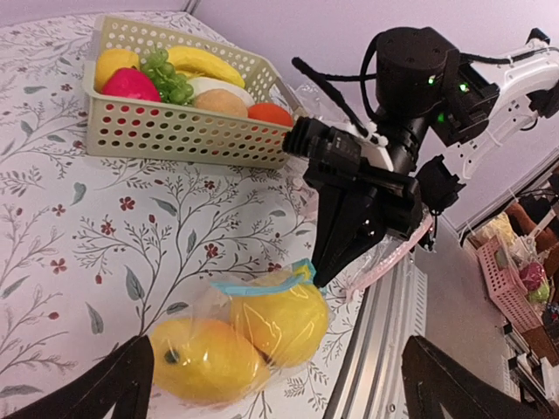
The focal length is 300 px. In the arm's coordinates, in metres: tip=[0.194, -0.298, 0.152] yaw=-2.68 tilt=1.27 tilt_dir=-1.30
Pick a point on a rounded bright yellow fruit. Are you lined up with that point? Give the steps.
Rounded bright yellow fruit: pixel (206, 364)
Going straight down, the gripper lands at: (212, 379)
Gap right in the image ≈ -0.004 m
Gap up in the image ≈ 0.007 m
Image right, in the arm's axes = (cos(yaw), sin(yaw)) = (cos(-2.68), sin(-2.68)) = (-0.895, -0.445)
Image up, in the arm's axes = (-sin(yaw), cos(yaw)) = (0.445, -0.895)
Move = gap right × image right + gap up × image up = -0.004 × (-0.895, -0.445) + 0.007 × (0.445, -0.895) = (0.007, -0.004) m
Goal = tip + move = (0.194, -0.298) + (0.007, -0.004) = (0.201, -0.302) m
Distance to move = √(0.007² + (-0.004)²) = 0.008 m
Lined up (within 0.02 m)? 0.008 < 0.02, so yes
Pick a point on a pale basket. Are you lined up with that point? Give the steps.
Pale basket: pixel (125, 127)
Going straight down, the gripper lands at: (212, 379)
Gap right in the image ≈ -0.110 m
Gap up in the image ≈ 0.205 m
Image right, in the arm's axes = (cos(yaw), sin(yaw)) = (cos(-2.68), sin(-2.68)) = (-0.895, -0.445)
Image up, in the arm's axes = (-sin(yaw), cos(yaw)) = (0.445, -0.895)
Move = gap right × image right + gap up × image up = -0.110 × (-0.895, -0.445) + 0.205 × (0.445, -0.895) = (0.190, -0.135) m
Goal = tip + move = (0.194, -0.298) + (0.190, -0.135) = (0.384, -0.433) m
Distance to move = √(0.190² + (-0.135)²) = 0.233 m
Lined up (within 0.02 m)? 0.233 ≥ 0.02, so no
